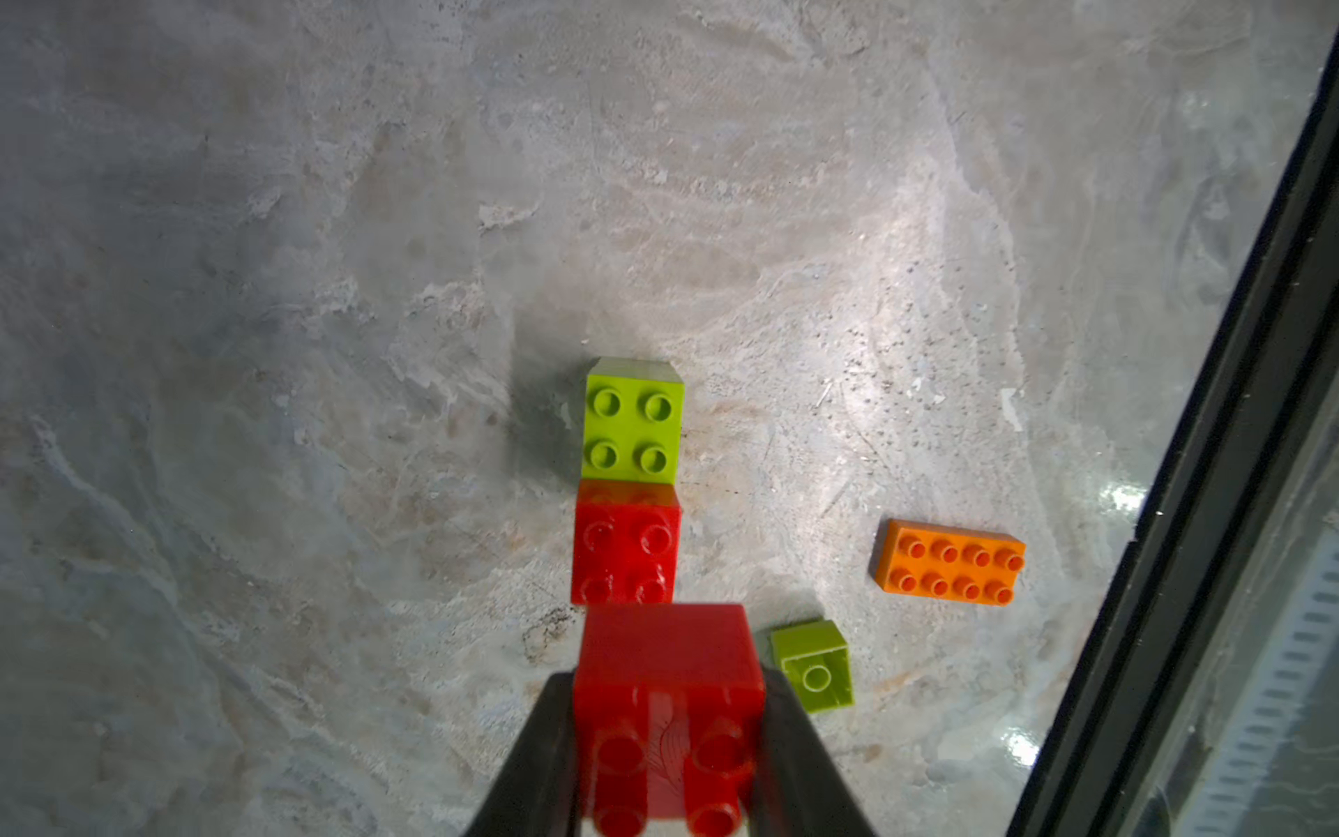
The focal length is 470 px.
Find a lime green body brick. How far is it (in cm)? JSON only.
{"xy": [634, 421], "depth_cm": 17.4}
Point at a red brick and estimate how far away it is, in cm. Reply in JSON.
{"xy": [671, 669], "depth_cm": 8.0}
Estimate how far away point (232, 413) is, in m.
0.20
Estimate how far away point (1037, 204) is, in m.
0.20
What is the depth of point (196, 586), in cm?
22.1
